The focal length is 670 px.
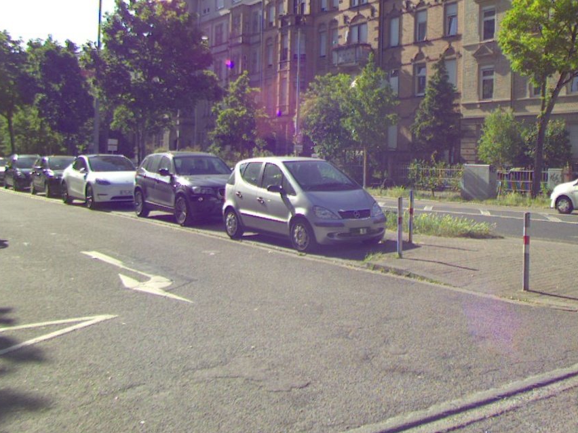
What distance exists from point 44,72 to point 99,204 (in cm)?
1701

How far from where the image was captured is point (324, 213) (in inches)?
448

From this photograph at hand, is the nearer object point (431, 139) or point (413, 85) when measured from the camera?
point (431, 139)

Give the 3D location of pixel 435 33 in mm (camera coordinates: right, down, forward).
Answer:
(9730, -11677, 43405)

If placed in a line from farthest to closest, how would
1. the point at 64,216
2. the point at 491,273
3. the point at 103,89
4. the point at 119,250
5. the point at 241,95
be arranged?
the point at 241,95 > the point at 103,89 > the point at 64,216 > the point at 119,250 > the point at 491,273

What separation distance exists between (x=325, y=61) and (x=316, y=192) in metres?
44.2

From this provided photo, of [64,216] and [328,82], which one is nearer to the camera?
[64,216]

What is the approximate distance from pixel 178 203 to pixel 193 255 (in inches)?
195

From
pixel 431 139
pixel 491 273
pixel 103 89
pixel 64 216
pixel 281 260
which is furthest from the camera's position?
pixel 431 139

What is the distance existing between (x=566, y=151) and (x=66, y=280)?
30392 millimetres

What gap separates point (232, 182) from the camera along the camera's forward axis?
13477 mm

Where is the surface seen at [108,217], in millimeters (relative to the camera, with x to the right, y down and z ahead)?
(-4608, -1, 17624)

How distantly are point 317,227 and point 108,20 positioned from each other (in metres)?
19.1

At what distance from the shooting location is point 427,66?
4408 centimetres

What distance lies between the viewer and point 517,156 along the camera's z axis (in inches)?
1334

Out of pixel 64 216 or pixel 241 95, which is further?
pixel 241 95

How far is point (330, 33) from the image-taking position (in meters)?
53.5

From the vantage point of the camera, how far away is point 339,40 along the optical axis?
51.8 metres

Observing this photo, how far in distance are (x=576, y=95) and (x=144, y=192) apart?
2628 centimetres

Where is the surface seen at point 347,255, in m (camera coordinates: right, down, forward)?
(0.94, 0.59, 10.81)

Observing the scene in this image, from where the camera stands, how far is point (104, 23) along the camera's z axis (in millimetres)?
27239

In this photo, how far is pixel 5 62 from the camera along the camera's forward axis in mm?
45412

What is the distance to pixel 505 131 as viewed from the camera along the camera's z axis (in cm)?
3335
